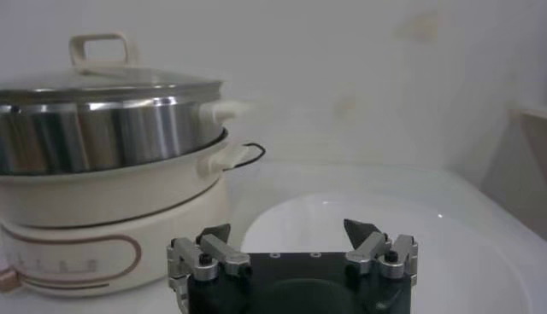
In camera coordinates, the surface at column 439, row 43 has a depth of 23.9 inches.
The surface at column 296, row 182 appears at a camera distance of 24.2 inches.
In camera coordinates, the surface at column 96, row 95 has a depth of 9.5 inches.
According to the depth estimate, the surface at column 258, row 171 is 26.9 inches from the camera.
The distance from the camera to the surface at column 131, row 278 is 12.3 inches.
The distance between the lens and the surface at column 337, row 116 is 27.0 inches.
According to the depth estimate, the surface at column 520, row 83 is 24.1 inches from the camera.
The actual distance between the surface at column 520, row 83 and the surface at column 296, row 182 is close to 21.3 inches.
